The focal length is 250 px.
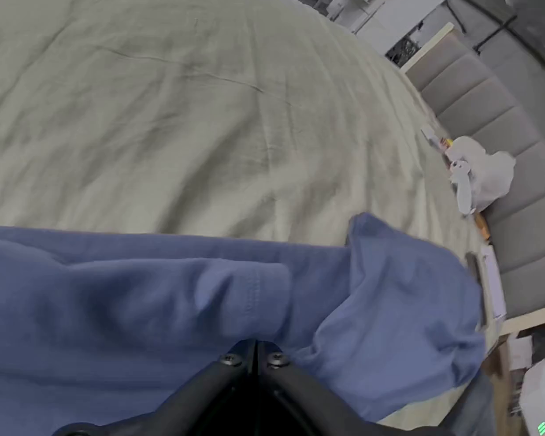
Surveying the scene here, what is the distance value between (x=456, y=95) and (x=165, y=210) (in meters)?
1.11

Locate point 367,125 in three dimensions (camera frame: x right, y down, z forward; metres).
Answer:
(0.137, -0.135, 0.331)

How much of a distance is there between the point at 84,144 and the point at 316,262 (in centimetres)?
15.8

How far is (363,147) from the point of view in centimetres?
28.5

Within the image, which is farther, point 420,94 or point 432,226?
point 420,94

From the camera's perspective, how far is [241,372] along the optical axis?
7.5cm

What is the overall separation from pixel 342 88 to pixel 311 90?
0.334 feet

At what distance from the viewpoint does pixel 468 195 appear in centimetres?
50.9

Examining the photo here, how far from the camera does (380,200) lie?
0.830 ft

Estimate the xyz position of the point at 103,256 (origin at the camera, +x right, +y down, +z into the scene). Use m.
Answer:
(-0.078, 0.017, 0.097)

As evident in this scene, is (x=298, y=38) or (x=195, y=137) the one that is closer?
(x=195, y=137)

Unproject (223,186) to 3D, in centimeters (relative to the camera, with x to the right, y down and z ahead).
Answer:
(-3.0, -1.9, 15.0)

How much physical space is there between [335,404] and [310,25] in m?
0.69

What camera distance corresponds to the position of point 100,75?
0.440ft

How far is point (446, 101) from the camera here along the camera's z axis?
0.78 metres

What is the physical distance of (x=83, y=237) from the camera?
0.311ft

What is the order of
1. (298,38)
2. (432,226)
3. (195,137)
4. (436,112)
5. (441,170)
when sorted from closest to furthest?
(195,137)
(432,226)
(298,38)
(441,170)
(436,112)

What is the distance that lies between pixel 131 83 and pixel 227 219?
12.5 centimetres

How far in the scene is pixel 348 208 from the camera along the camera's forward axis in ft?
0.69

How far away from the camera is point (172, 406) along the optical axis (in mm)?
53

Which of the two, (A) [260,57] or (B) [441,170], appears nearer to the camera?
(A) [260,57]

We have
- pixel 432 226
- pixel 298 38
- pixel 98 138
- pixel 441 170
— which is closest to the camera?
pixel 98 138

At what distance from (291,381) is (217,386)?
0.96 inches
